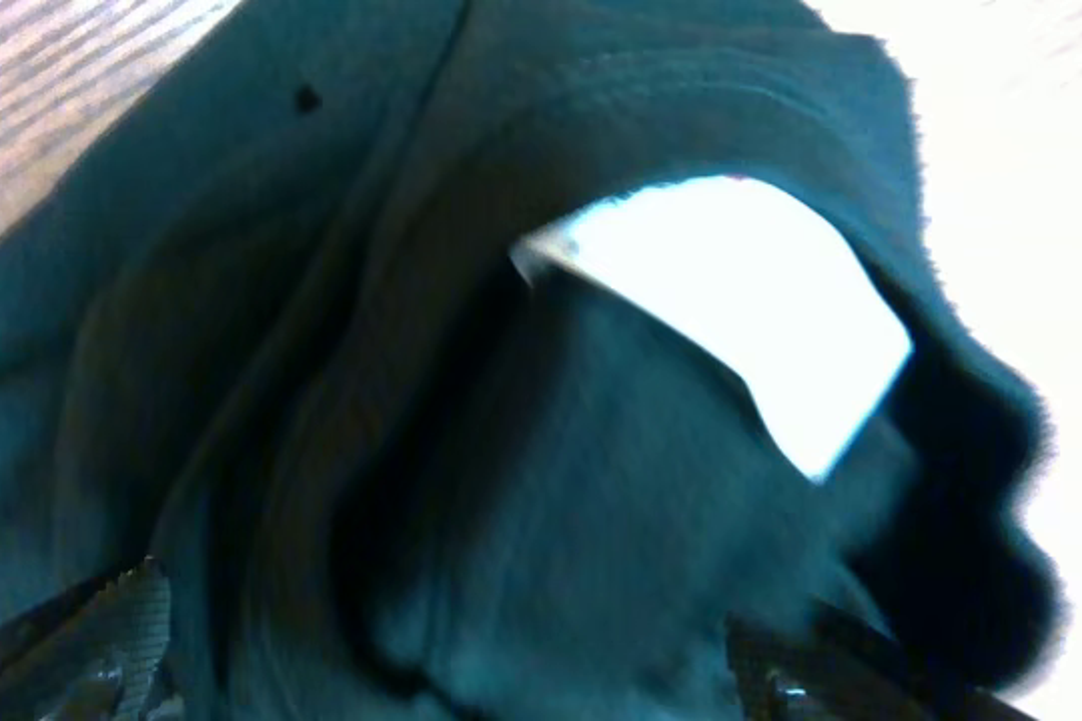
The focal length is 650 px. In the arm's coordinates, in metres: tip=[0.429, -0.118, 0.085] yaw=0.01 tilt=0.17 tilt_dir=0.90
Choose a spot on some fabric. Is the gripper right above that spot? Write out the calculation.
Fabric: pixel (243, 379)
Spot straight below the gripper: (415, 378)
Error right in the image ≈ -0.041 m
Error up in the image ≈ 0.008 m
Image right, in the arm's axes = (cos(yaw), sin(yaw)) = (cos(0.01), sin(0.01)) = (1.000, 0.010)
Image up, in the arm's axes = (-sin(yaw), cos(yaw)) = (-0.010, 1.000)
Move = error right × image right + error up × image up = -0.041 × (1.000, 0.010) + 0.008 × (-0.010, 1.000) = (-0.041, 0.008) m
Goal = tip + move = (0.429, -0.118) + (-0.041, 0.008) = (0.388, -0.110) m
Distance to move = √((-0.041)² + 0.008²) = 0.042 m
Lined up (within 0.02 m)? 0.042 ≥ 0.02, so no
